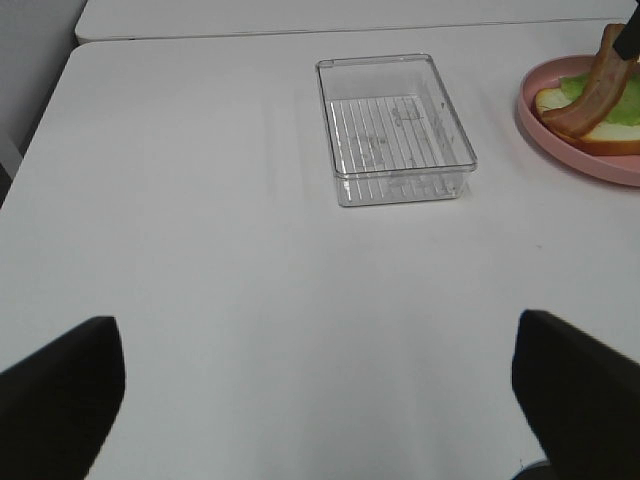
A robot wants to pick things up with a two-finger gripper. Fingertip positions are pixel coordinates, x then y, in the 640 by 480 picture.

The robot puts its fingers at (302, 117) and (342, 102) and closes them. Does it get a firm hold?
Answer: No

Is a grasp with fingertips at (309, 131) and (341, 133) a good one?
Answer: Yes

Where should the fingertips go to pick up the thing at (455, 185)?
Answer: [[427, 145], [472, 140]]

